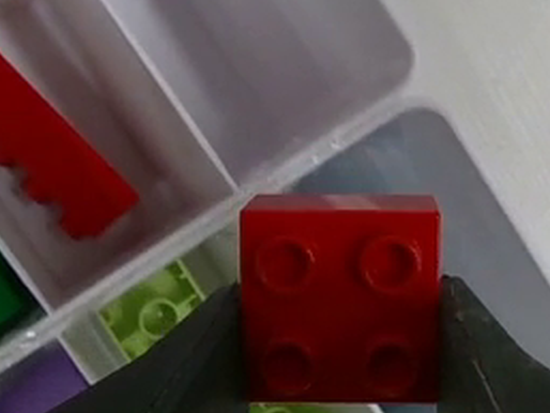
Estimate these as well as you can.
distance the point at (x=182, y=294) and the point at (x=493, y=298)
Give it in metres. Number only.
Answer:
0.109
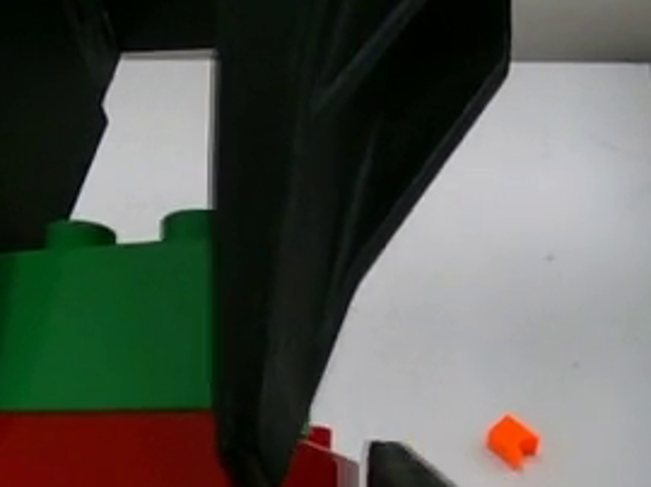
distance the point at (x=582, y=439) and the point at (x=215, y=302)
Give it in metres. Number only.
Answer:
0.466
